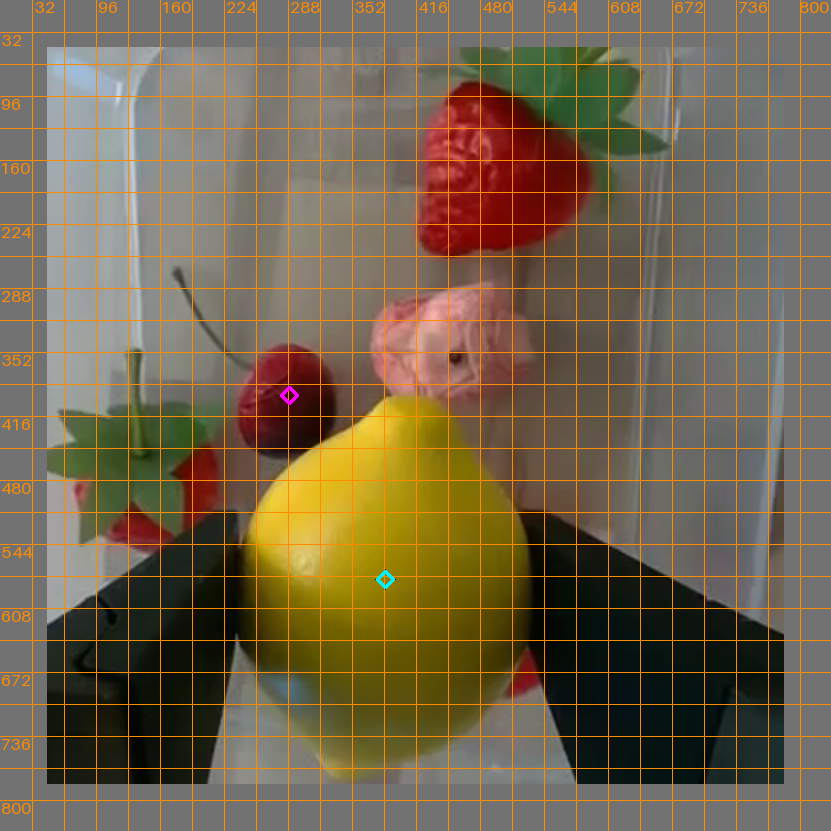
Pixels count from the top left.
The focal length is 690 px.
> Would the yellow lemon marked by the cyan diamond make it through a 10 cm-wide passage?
yes
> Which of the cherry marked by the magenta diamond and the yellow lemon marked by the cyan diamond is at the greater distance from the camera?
the cherry
